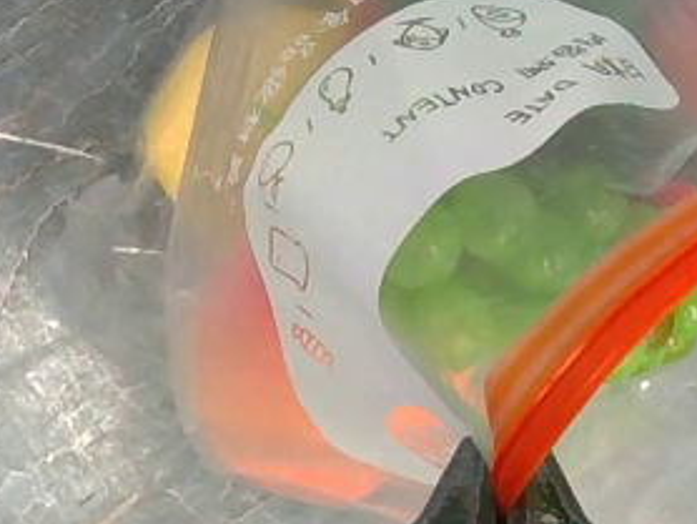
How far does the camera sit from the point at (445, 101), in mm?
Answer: Looks like 175 millimeters.
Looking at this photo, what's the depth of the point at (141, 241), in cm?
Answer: Depth: 34.3 centimeters.
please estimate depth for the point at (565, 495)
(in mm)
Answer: Roughly 112 millimeters from the viewpoint.
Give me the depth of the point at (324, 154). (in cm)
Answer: I'd estimate 18.5 centimeters.
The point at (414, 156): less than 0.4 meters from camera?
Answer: Yes.
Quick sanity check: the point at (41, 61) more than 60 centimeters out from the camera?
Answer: No.
